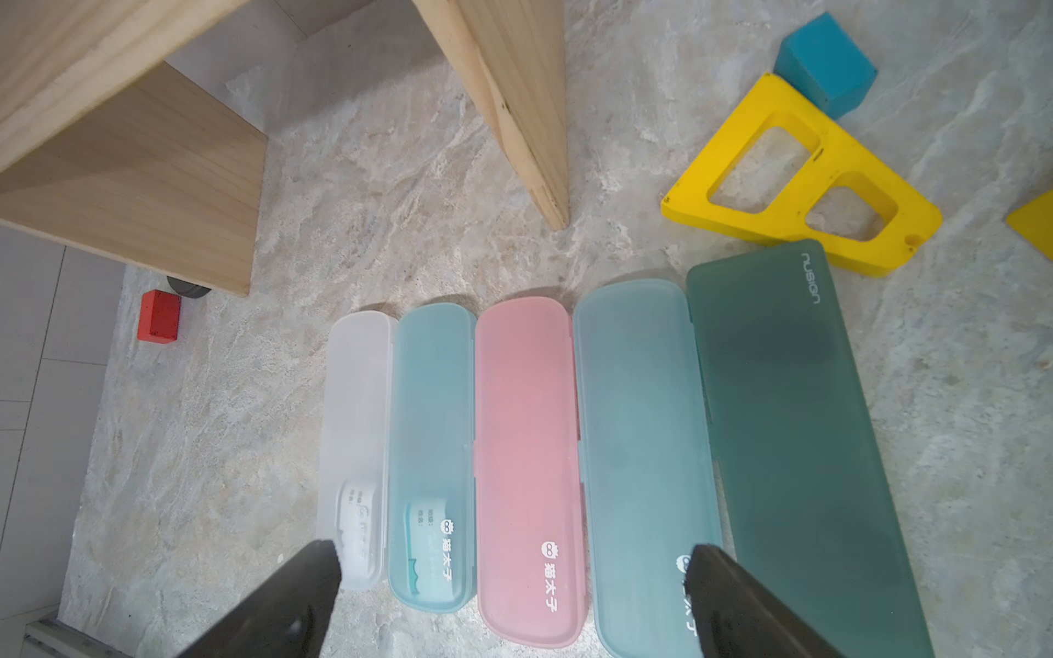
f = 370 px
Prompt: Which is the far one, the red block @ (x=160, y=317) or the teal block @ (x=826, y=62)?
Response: The red block

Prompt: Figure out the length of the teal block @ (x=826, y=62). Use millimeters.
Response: ~55 mm

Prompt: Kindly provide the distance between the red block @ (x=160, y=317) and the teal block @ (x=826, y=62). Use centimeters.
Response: ~69.5 cm

